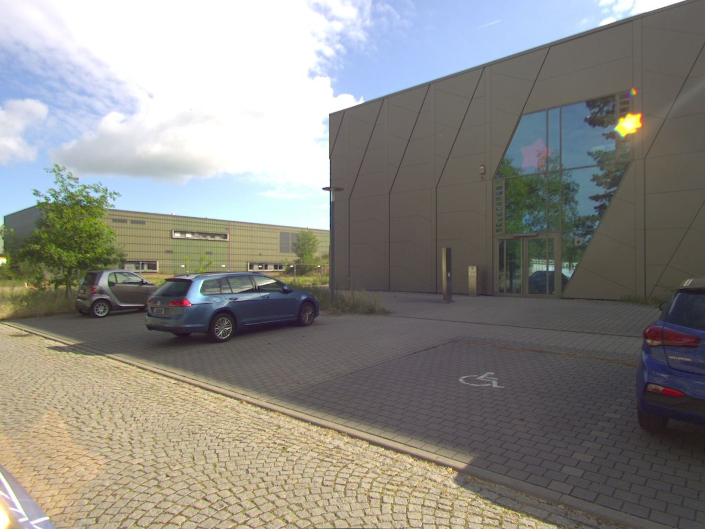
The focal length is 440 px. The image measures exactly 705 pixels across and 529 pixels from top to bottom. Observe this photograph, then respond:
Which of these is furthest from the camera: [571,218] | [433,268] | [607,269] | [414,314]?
[571,218]

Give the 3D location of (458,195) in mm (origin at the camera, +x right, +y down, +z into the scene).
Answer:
(4810, -3048, 19955)

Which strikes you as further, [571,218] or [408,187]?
[571,218]

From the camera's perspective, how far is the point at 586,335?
9178 millimetres

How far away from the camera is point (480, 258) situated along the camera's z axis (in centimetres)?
1920

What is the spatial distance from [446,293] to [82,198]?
605 inches

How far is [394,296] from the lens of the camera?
64.9 feet

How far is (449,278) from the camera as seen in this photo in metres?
16.6

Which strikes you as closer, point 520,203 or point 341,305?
point 341,305

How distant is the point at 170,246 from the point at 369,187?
5939cm

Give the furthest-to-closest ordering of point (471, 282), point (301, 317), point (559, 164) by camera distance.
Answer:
point (471, 282) > point (559, 164) > point (301, 317)

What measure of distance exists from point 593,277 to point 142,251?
6858 cm

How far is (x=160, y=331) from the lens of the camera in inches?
363

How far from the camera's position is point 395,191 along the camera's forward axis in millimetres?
22232

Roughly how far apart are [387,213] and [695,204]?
40.7 feet

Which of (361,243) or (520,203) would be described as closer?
(361,243)

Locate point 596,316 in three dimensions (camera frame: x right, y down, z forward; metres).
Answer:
(6.73, 1.38, 12.09)

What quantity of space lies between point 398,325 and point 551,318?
4.19 metres

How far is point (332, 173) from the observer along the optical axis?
25129 mm

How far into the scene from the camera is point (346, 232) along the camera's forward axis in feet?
80.1

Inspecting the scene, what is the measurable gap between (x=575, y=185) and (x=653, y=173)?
28260mm

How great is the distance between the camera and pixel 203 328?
913 cm

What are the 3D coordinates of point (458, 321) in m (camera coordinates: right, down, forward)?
(2.85, 1.49, 11.86)
